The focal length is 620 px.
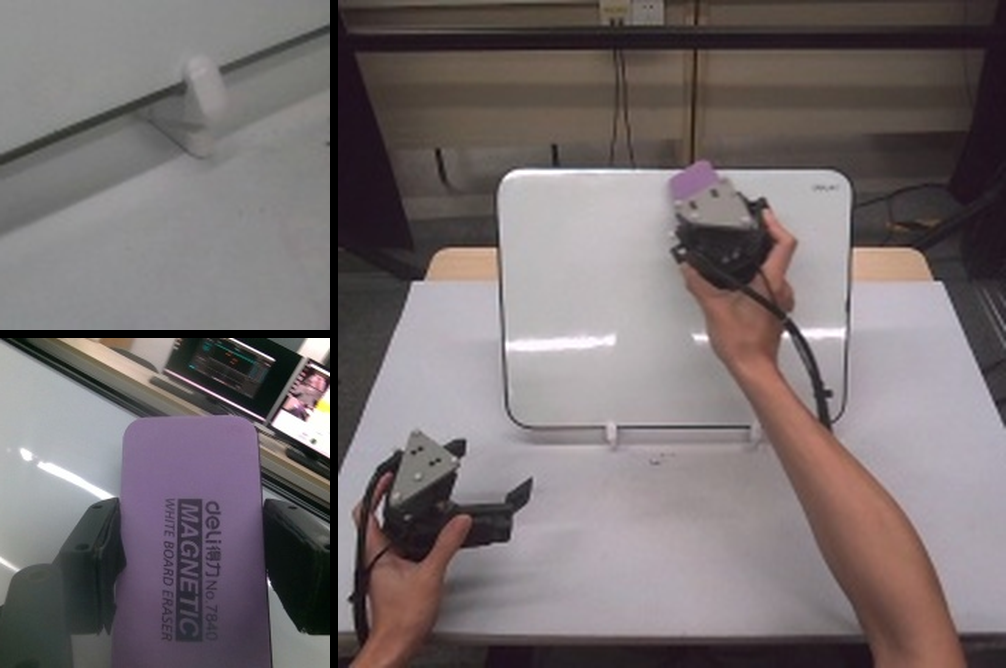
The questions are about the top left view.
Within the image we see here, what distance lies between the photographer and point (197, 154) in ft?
0.778

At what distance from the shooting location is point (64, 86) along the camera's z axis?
19.3cm

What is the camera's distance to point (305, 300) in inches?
7.80

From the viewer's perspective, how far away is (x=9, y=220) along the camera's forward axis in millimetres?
198

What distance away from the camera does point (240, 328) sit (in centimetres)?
18.6

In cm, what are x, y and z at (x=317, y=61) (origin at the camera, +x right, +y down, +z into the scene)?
(6.3, -4.5, 29.9)

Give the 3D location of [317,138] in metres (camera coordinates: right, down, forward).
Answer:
(0.055, -0.010, 0.259)

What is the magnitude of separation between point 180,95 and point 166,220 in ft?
0.149

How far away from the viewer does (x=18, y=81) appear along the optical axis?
0.603ft

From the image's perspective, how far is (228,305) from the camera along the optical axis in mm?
191

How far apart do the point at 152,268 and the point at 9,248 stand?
4.5cm

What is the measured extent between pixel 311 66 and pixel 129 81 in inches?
4.52

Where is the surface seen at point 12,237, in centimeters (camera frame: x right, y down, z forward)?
(-4.8, 2.3, 19.3)

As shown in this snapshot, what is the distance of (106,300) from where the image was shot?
18.3 cm

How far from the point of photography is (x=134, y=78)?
209 mm
